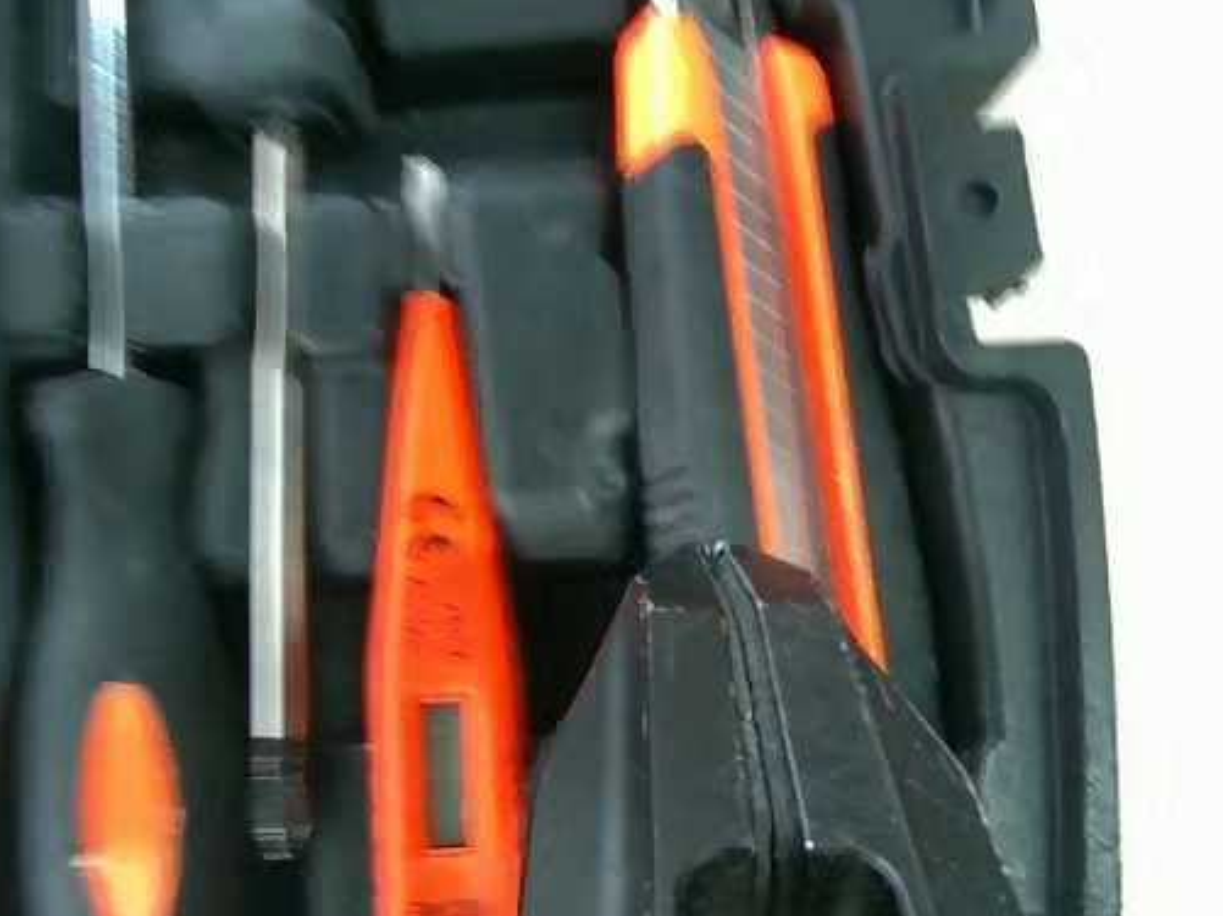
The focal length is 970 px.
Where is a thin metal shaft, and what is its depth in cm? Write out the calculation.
Position in the image: (279, 611)
Endpoints: (278, 125), (278, 856)
Apparent size = 856 - 125 = 731 px
Physical size ≈ 9.2 cm
Distance = focal length * physical size / apparent size = 970 * 9.2 / 731 = 12.2 cm
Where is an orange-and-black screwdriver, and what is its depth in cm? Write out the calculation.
Position in the image: (443, 670)
Endpoints: (372, 617), (511, 617)
Apparent size = 511 - 372 = 139 px
Physical size ≈ 1.6 cm
Distance = focal length * physical size / apparent size = 970 * 1.6 / 139 = 11.2 cm
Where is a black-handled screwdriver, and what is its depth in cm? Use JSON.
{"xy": [133, 758], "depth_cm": 10.8}
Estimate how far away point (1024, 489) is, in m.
0.115
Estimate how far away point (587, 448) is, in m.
0.115
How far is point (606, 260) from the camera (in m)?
0.119
